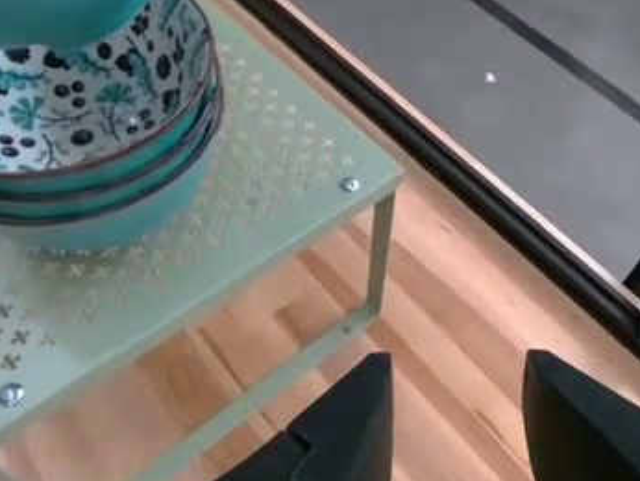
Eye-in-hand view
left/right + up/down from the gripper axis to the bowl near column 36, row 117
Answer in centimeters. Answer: 16.4 centimeters left / 3.0 centimeters up
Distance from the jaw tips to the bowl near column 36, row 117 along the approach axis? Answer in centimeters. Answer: 15.6 centimeters
